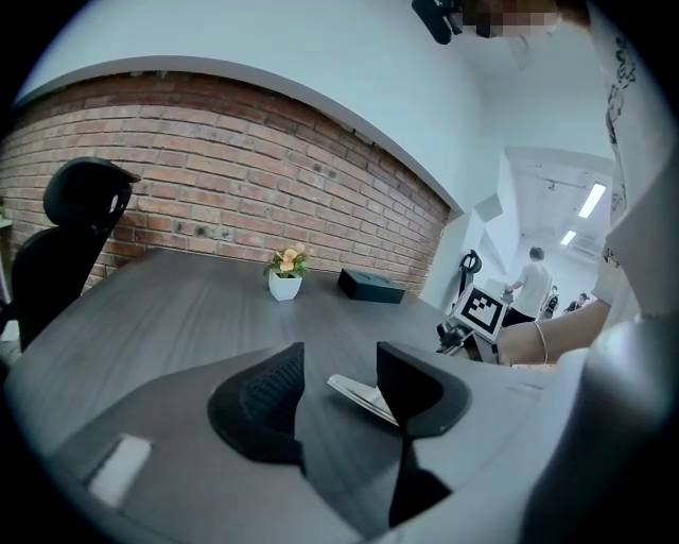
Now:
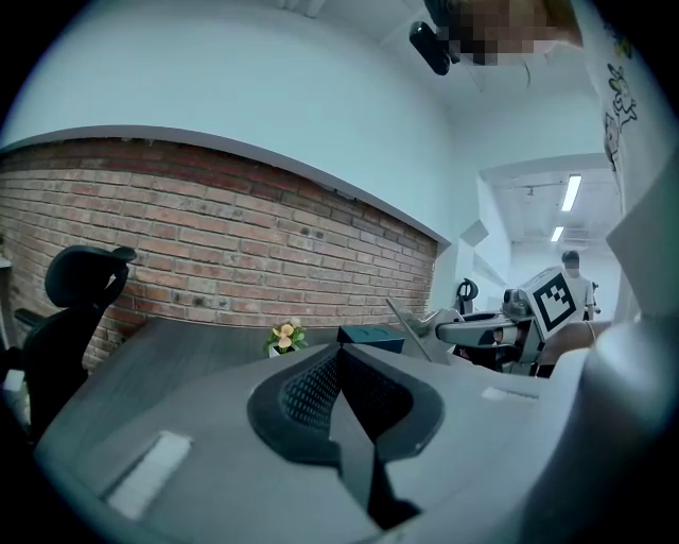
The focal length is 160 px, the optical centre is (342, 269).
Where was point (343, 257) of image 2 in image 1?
[353, 202]
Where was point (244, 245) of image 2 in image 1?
[253, 175]
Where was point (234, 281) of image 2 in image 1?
[240, 211]
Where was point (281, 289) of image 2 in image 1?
[287, 225]
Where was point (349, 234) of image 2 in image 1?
[363, 179]
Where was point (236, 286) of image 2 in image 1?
[240, 217]
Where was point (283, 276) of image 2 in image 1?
[290, 212]
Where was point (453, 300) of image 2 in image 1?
[455, 270]
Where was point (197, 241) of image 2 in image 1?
[205, 169]
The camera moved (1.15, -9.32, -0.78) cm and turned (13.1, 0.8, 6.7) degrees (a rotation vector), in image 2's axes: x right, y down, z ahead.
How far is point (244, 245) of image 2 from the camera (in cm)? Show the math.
Match in image 1: (253, 175)
Lens distortion: too large to triangulate
Estimated depth ≈ 56.4 cm
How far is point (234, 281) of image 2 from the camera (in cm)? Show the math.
Match in image 1: (240, 211)
Lens distortion: too large to triangulate
Estimated depth ≈ 55.4 cm
